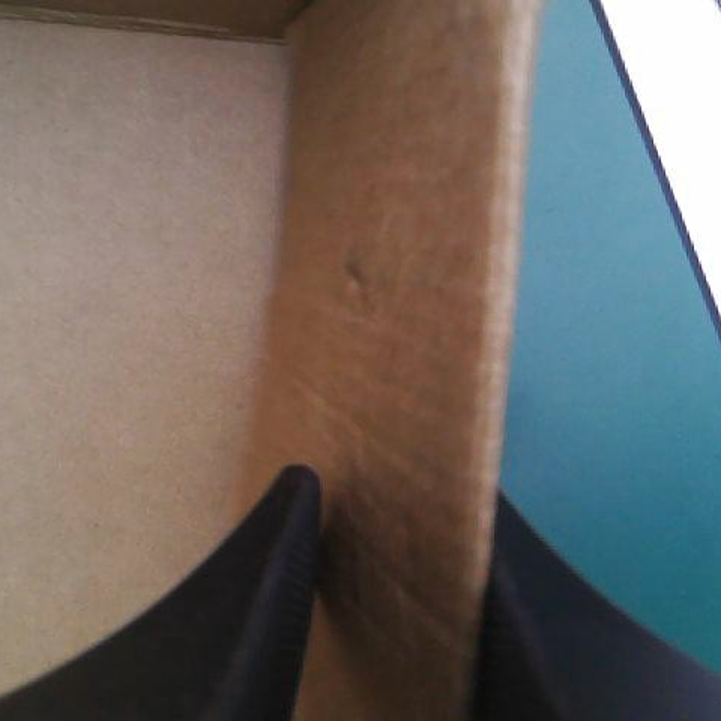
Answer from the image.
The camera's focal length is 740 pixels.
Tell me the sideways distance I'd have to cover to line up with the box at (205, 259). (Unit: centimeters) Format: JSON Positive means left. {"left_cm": 4.4}
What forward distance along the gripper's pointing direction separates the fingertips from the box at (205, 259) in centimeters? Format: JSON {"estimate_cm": 7.5}
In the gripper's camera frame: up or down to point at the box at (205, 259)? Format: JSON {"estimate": "up"}
